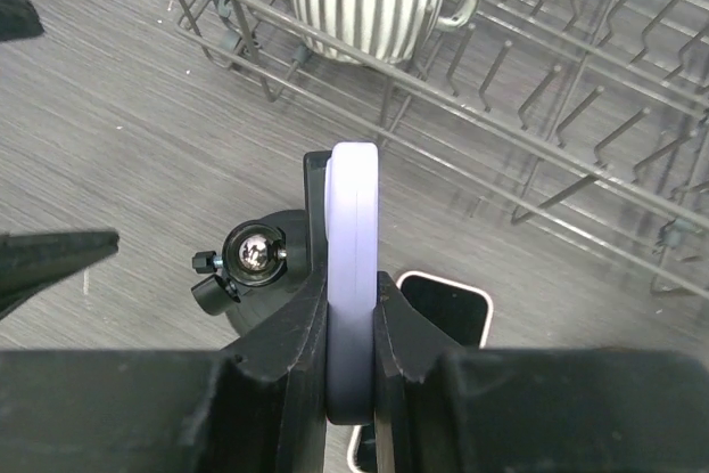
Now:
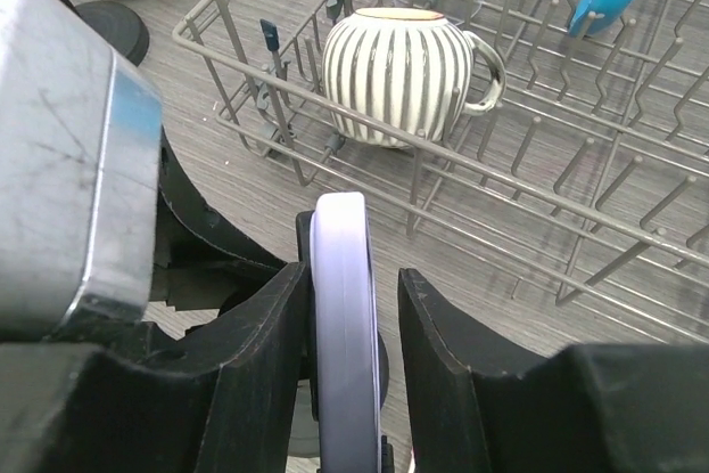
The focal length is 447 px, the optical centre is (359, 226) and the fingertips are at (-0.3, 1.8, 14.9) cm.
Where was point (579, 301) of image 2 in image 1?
[532, 221]
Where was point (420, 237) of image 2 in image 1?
[387, 155]
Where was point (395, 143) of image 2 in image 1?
[366, 63]
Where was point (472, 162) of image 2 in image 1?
[443, 91]
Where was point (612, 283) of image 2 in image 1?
[563, 203]
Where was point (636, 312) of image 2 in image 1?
[580, 233]
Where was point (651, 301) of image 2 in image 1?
[595, 221]
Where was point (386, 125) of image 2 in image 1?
[357, 52]
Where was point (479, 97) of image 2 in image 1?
[452, 9]
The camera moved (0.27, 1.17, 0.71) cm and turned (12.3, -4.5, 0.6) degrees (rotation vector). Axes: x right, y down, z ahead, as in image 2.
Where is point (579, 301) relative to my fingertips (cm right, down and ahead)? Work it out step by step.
Match in image 1: (532, 221)
Lens distortion: small, but the shift is too small to rely on once the turn is undone
Depth by eye ≈ 33.3 cm
Right of the camera ≈ 16.6 cm
Down from the camera ≈ 5.6 cm
From the fingertips = (right, down, depth) - fingertips = (16.6, 5.6, 33.3) - (-0.3, 1.8, 14.9) = (16.9, 3.8, 18.4) cm
If I closed now, would that point be between the fingertips? no
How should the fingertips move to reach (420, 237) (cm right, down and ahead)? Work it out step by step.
Match in image 1: (387, 155)
Lens distortion: small
Without the rotation = (387, 155) rotated by (-12.3, 4.5, -0.6) degrees = (422, 251)
Disparity in y = 251 - 237 = 14 px
Pixels from centre = 251 - 226 = 25 px
Depth = (focal length × move down - pixels from centre × move ahead) / disparity = (447 × 1.17 - 25 × 0.71) / 14 = (522.99 - 17.75) / 14 = 505.24 / 14 = 36.1 cm
Right of the camera = (x - centre x) × depth / focal length = (420 - 359) × 36.1 / 447 = 4.9 cm
Down from the camera = (y - centre y) × depth / focal length = (237 - 226) × 36.1 / 447 = 0.9 cm
From the fingertips = (right, down, depth) - fingertips = (4.9, 0.9, 36.1) - (-0.3, 1.8, 14.9) = (5.2, -0.9, 21.2) cm
If I closed now, would that point be between the fingertips? no
